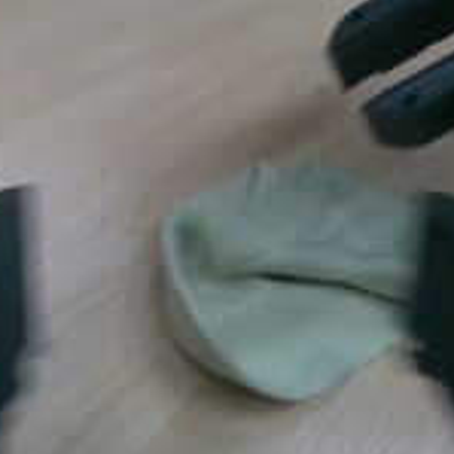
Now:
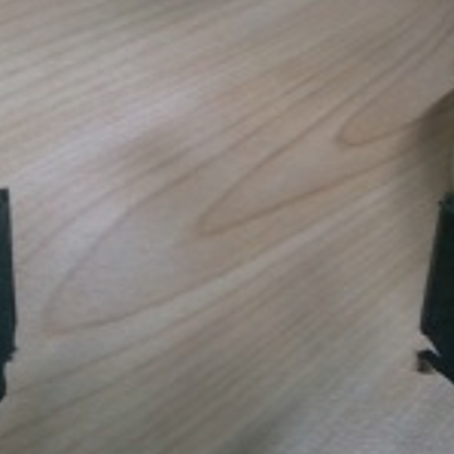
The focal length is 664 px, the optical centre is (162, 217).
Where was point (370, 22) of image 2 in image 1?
[46, 194]
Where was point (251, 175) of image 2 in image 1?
out of view
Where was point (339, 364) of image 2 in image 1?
out of view
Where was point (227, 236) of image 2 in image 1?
out of view
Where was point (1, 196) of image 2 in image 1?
on the gripper
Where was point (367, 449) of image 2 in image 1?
out of view
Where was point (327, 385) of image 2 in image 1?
out of view
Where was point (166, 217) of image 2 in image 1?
out of view
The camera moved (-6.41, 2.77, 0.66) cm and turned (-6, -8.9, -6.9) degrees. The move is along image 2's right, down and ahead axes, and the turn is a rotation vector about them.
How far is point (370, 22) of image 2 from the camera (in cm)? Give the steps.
In image 1: (46, 194)
Lens distortion: small
With the camera's turn undone = (46, 194) rotated by (6, 8.9, 6.9) degrees = (157, 117)
Disparity in x = 157 - 370 = -213 px
Pixels from centre = 157 - 162 = -5 px
Depth = (focal length * move right - pixels from centre * move ahead) / disparity = (664 * (-6.41) - (-5) * 0.66) / (-213) = (-4256.24 - (-3.3)) / (-213) = -4252.94 / (-213) = 20.0 cm
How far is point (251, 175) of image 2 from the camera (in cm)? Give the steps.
In image 1: out of view, so can't triangulate
Depth ≈ 15.5 cm
